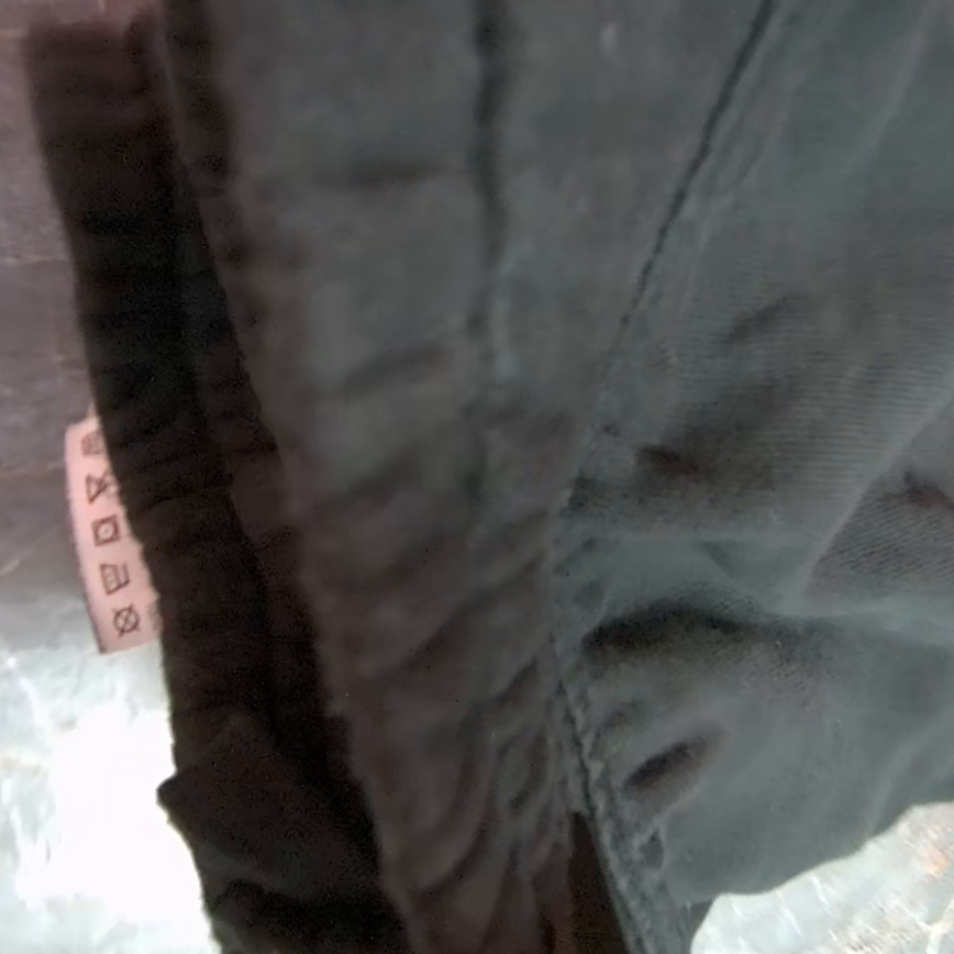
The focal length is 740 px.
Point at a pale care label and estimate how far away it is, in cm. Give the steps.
Position in the image: (108, 540)
Endpoints: (70, 425), (135, 648)
Apparent size = √((135 − 70)² + (648 − 425)²) = 232 px
True size ≈ 3.8 cm
Depth = focal length × true size / apparent size = 740 × 3.8 / 232 = 12.1 cm
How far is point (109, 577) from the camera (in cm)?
13.0
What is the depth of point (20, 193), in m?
0.126
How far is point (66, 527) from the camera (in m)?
0.134
